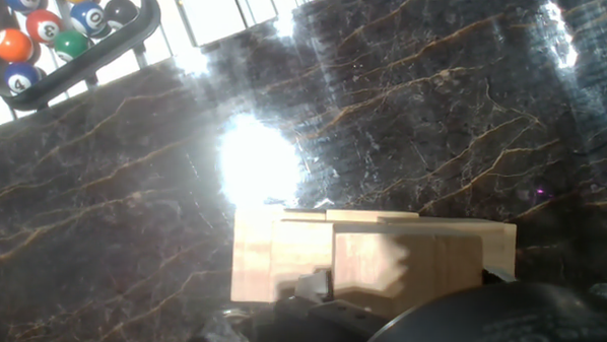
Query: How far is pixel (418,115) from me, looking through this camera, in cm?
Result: 35.4 cm.
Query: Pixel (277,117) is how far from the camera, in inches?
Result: 14.2 in.
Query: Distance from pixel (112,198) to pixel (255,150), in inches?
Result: 4.6 in.
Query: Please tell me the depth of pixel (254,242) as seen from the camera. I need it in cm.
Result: 30.0 cm.
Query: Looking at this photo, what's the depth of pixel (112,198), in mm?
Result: 365 mm.
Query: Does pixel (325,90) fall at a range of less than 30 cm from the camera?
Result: No.
